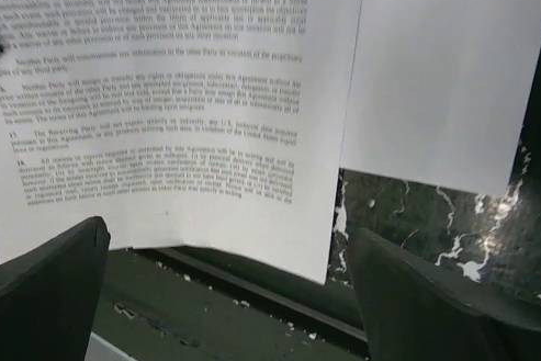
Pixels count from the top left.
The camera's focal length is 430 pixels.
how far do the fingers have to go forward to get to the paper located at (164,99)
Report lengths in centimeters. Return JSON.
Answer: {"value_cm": 11.9}
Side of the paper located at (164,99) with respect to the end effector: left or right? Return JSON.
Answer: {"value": "left"}
